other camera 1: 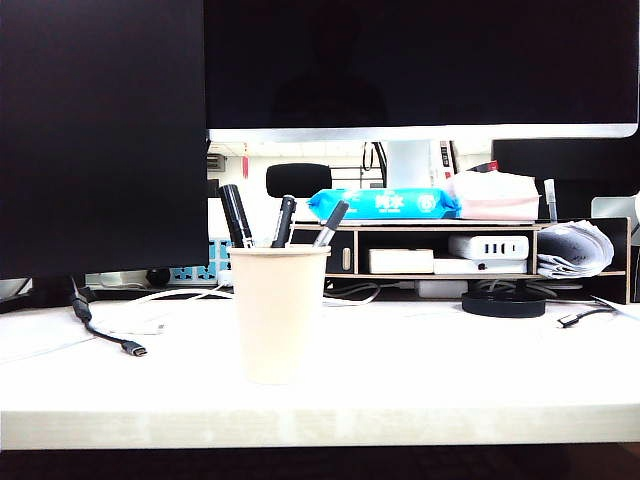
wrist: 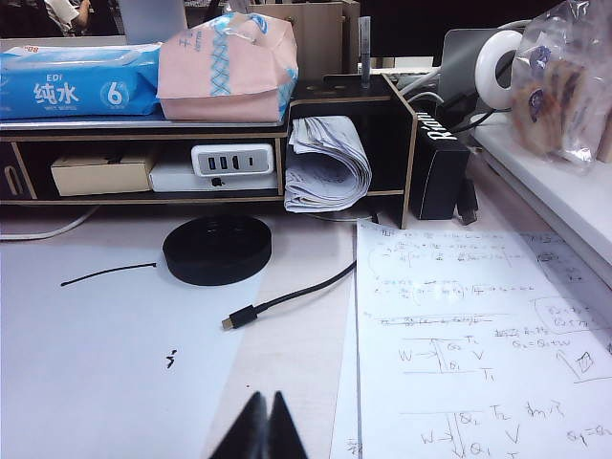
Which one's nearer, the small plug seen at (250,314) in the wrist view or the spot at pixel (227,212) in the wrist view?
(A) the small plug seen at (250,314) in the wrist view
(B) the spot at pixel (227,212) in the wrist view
A
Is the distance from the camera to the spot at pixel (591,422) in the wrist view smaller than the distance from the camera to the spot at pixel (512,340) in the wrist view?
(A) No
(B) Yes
B
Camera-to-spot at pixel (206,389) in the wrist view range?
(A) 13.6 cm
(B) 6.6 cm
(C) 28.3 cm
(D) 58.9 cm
C
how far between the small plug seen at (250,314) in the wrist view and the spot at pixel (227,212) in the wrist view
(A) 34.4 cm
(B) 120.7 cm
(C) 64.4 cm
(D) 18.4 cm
D
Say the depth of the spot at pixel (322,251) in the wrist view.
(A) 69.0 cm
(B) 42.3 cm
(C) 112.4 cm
B
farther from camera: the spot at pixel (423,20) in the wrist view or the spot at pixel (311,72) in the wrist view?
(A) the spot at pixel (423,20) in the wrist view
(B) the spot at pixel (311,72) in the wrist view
A
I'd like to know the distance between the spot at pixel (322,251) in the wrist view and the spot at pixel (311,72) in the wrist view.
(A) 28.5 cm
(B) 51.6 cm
A
